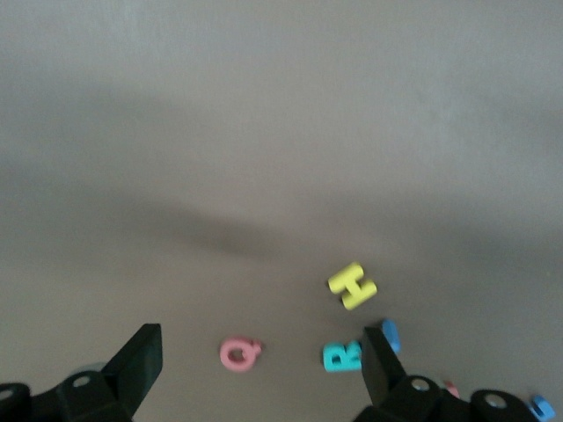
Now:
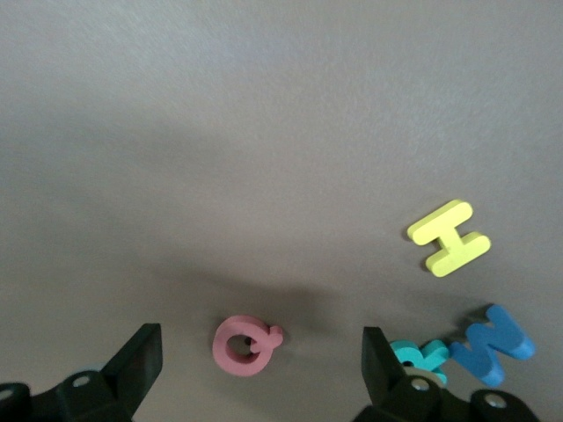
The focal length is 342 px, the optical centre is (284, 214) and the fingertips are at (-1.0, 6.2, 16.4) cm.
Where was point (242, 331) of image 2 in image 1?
[236, 344]
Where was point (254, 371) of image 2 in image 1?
[246, 368]
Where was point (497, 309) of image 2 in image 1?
[387, 322]
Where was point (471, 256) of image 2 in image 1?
[365, 297]
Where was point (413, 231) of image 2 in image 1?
[330, 282]
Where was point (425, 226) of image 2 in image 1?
[336, 279]
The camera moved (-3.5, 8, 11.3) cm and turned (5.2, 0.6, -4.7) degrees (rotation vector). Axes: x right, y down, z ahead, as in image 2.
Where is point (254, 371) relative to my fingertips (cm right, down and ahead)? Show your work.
In image 1: (246, 368)
Lens distortion: small, but the parallax is too slight for a reliable depth
Depth by eye ≈ 18.5 cm
Right of the camera = (x − centre x) × depth / focal length = (254 − 284) × 18.5 / 342 = -1.6 cm
Down from the camera = (y − centre y) × depth / focal length = (371 − 214) × 18.5 / 342 = 8.5 cm
From the fingertips = (right, down, depth) − fingertips = (-1.6, 8.5, 18.5) − (-1.0, 6.2, 16.4) = (-0.6, 2.3, 2.1) cm
Is that point where the fingertips would close? no
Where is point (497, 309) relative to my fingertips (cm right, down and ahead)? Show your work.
In image 1: (387, 322)
Lens distortion: small
Corrected for the turn = (387, 322) rotated by (-5.2, -0.6, 4.7) degrees = (376, 365)
Parallax in x = 376 − 497 = -121 px
Pixels from centre = 376 − 284 = 92 px
Depth = (focal length × move right − pixels from centre × move ahead) / parallax = (342 × (-3.5) − 92 × 11.3) / (-121) = (-1197 − 1039.6) / (-121) = -2236.6 / (-121) = 18.5 cm
Right of the camera ≈ 11.7 cm
Down from the camera ≈ 5.2 cm
From the fingertips = (right, down, depth) − fingertips = (11.7, 5.2, 18.5) − (-1.0, 6.2, 16.4) = (12.7, -1.0, 2.1) cm
Is that point where the fingertips would close? no
